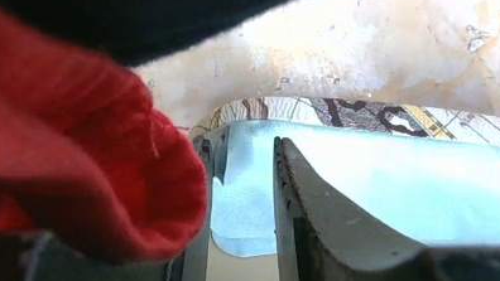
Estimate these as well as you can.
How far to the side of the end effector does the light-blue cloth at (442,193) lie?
8 centimetres to the right or so.
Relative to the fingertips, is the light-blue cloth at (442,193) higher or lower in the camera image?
The light-blue cloth at (442,193) is lower in the camera image.
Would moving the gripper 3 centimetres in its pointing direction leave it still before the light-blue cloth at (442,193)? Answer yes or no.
No.
